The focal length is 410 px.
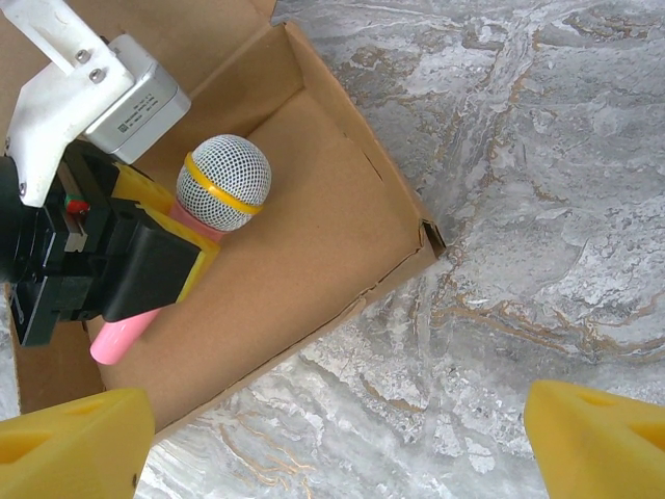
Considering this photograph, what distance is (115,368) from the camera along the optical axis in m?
0.312

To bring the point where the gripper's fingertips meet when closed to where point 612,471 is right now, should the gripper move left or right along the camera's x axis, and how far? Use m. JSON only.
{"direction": "right", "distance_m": 0.045}

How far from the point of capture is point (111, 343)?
0.266 metres

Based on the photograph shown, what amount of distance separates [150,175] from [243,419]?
7.35 inches

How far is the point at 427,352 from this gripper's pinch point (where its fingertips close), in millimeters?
136

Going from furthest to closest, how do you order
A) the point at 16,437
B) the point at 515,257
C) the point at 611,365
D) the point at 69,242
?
the point at 515,257 > the point at 611,365 > the point at 69,242 > the point at 16,437

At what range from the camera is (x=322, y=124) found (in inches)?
10.99

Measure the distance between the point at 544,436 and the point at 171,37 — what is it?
0.903 ft

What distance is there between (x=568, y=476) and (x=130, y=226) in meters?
0.185

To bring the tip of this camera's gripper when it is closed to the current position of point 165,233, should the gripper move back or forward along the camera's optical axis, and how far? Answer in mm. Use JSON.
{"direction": "forward", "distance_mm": 102}

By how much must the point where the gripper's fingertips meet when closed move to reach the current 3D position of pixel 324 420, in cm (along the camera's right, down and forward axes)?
(-0.6, 6.3, 14.1)

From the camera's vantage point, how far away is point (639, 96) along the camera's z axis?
7.93 inches

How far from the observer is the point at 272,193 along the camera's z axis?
0.284 meters

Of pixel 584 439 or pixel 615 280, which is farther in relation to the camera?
pixel 615 280

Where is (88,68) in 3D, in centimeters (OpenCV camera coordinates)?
(-9.6, -7.1, 15.7)

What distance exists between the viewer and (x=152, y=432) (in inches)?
3.80

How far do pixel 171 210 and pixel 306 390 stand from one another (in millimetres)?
134

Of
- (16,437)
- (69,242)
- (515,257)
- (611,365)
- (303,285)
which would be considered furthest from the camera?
(303,285)

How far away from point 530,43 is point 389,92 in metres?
0.085

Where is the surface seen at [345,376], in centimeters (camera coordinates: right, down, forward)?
(0.7, 7.4, 23.5)

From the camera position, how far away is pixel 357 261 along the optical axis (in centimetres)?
24.6

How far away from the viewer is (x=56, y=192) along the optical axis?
169 millimetres

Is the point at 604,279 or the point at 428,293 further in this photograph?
the point at 428,293

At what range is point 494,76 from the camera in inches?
9.28

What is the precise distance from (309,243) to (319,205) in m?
0.026

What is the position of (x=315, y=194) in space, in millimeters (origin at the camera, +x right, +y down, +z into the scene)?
(-12, -37, 270)

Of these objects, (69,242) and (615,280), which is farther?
(615,280)
